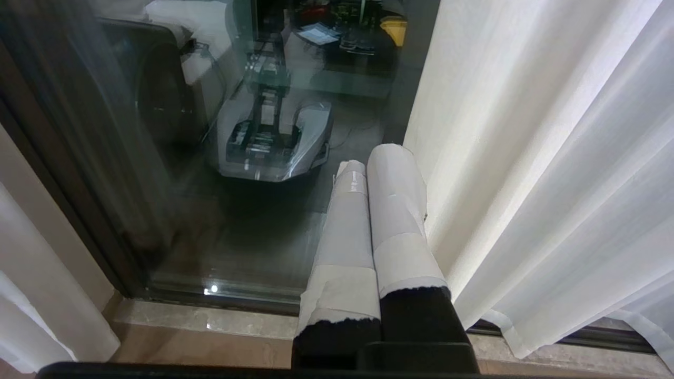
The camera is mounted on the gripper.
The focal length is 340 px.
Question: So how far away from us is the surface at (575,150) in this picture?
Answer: 60.3 centimeters

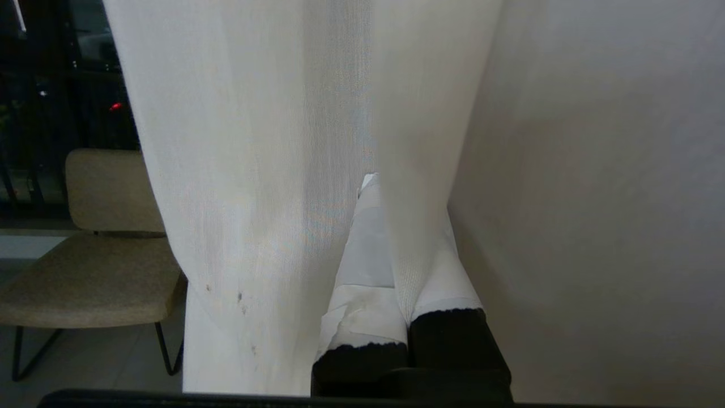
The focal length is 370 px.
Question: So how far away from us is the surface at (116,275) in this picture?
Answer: 150.8 centimeters

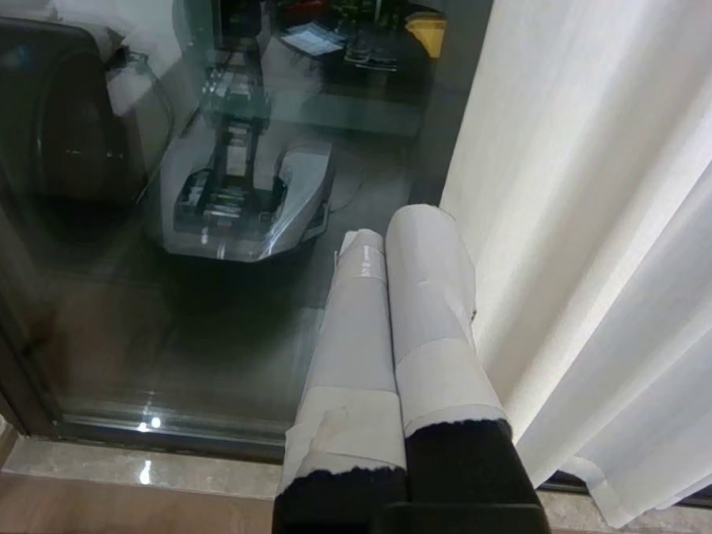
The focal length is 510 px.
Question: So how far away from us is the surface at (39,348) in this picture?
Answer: 98.5 centimeters

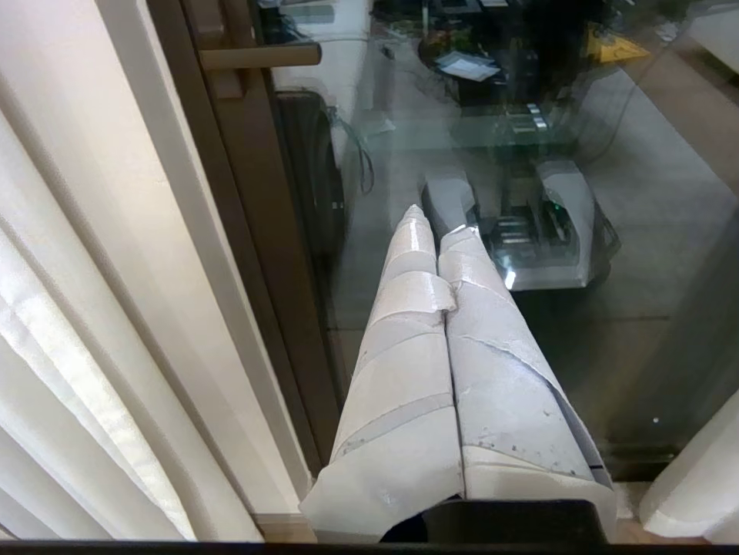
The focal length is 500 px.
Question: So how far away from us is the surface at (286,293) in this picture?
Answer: 77.8 centimeters

